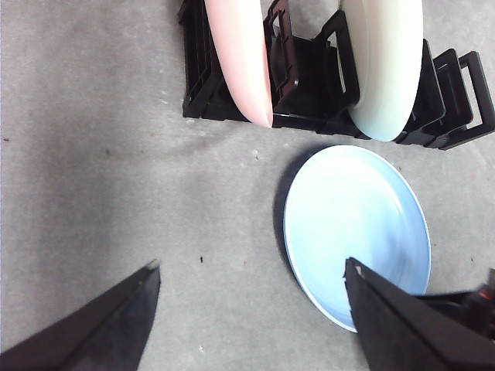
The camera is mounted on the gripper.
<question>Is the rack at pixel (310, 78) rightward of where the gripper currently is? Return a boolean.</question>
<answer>True</answer>
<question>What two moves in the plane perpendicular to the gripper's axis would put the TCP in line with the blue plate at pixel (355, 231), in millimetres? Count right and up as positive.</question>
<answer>[115, -118]</answer>
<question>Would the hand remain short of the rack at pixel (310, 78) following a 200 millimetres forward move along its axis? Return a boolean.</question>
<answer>True</answer>
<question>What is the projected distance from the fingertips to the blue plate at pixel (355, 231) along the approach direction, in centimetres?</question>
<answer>25.3</answer>
